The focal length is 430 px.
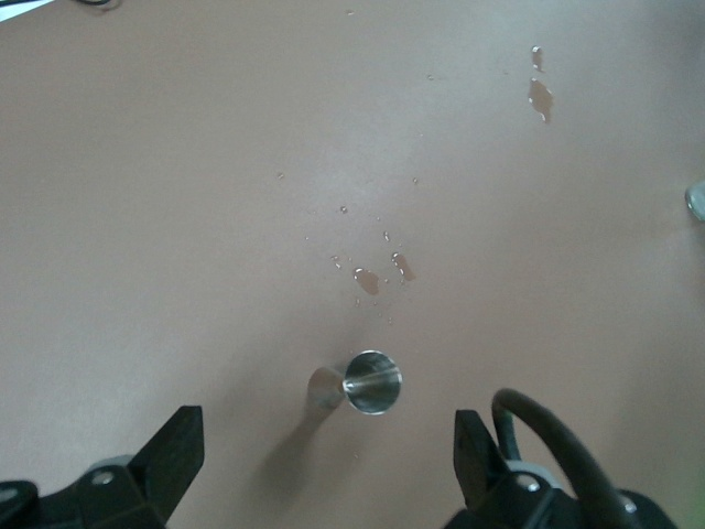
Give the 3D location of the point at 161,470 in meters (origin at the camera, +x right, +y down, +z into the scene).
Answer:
(-0.055, 0.057, 0.119)

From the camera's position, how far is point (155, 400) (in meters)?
0.374

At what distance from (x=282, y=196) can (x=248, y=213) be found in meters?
0.044

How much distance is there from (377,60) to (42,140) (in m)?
0.409

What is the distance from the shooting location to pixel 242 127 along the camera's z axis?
1.578 ft

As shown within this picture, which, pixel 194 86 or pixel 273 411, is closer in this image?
pixel 273 411

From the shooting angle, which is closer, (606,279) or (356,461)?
(356,461)

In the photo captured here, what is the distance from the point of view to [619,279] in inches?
25.00

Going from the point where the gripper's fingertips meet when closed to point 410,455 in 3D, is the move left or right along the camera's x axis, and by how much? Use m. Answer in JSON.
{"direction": "right", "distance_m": 0.067}

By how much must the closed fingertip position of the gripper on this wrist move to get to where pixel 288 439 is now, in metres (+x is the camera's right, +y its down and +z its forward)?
(-0.054, 0.099, 0.240)

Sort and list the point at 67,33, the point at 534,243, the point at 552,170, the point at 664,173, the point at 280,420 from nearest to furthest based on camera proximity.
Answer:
the point at 280,420
the point at 67,33
the point at 534,243
the point at 552,170
the point at 664,173

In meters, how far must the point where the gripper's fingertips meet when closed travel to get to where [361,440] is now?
0.287

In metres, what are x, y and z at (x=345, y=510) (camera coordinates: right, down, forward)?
(-0.010, 0.230, 0.404)

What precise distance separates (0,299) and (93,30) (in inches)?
11.59

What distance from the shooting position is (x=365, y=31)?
0.591 metres

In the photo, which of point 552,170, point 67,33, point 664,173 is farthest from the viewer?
point 664,173

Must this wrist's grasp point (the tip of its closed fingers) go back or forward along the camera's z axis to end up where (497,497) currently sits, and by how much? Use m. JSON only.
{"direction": "back", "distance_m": 0.065}

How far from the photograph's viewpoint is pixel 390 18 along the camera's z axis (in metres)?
0.618

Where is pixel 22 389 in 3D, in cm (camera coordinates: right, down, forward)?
(-27.0, 9.7, 34.2)

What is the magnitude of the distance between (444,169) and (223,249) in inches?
12.22

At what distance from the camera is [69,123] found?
413 mm

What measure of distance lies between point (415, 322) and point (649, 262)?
442 millimetres

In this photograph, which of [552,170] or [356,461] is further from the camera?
[552,170]

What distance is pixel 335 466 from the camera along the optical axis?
0.412m

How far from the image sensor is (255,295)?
1.418 feet

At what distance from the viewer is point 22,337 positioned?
0.352 meters

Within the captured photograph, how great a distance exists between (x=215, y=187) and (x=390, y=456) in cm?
33.3
